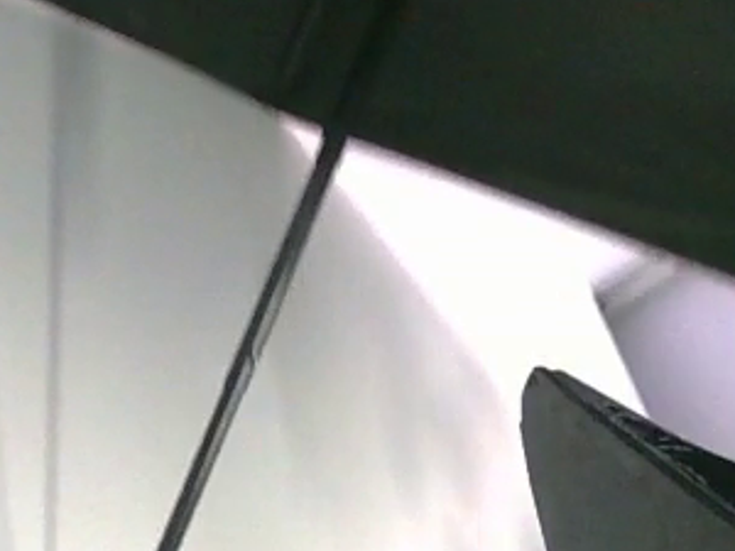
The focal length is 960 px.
Based on this photo, what's the distance between pixel (184, 368) and pixel (187, 324)? In centimeters, please. Tell me briefly. Looks like 3.3 centimetres.
what's the real distance pixel (354, 498) to pixel (187, 243)
In centimeters, please. Answer in a sentence. My estimate is 18.4 centimetres.
For this image, determine the depth of pixel (329, 216). In centimeters, please. Tell me briefly. 72.6 centimetres.
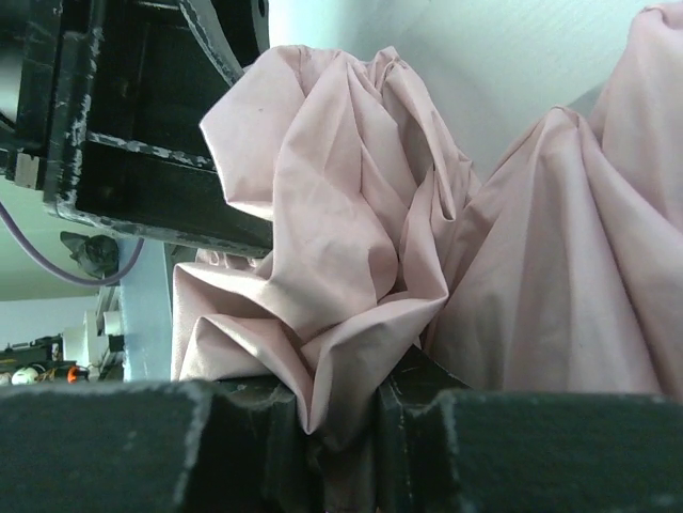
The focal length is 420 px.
Based on this photo, what's the distance between pixel (609, 265) and pixel (631, 95)? In centimeters, please. Tell me briefly. Looks like 4.2 centimetres.
what's the real distance pixel (235, 339) to pixel (467, 213)
In centimeters, please. Answer in a sentence. My estimate is 8.3 centimetres.
For this image, determine the depth of pixel (636, 343). In centimeters, please. Tell me briefly. 9.8 centimetres.
